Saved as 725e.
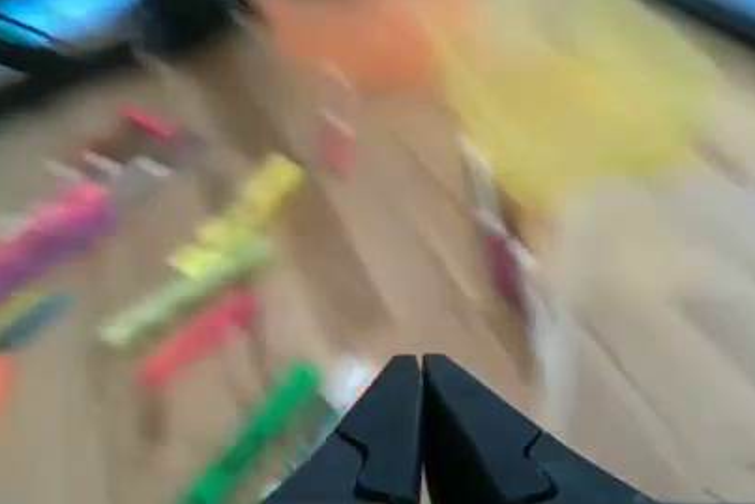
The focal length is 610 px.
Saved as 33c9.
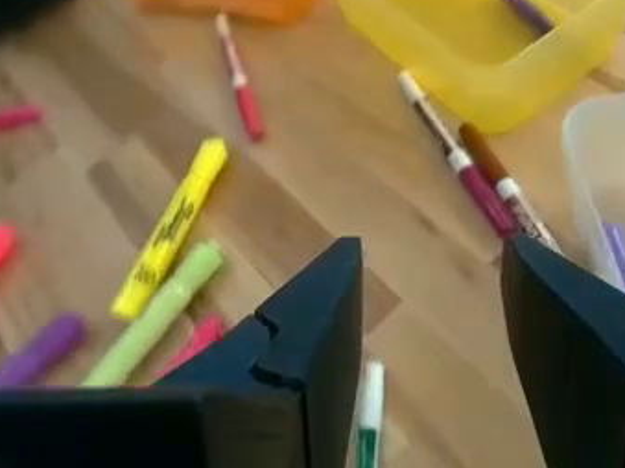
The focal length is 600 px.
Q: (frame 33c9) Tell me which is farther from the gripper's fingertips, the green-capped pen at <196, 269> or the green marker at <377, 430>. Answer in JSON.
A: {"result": "green-capped pen"}
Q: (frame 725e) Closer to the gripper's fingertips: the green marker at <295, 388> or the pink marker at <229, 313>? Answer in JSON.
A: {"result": "green marker"}
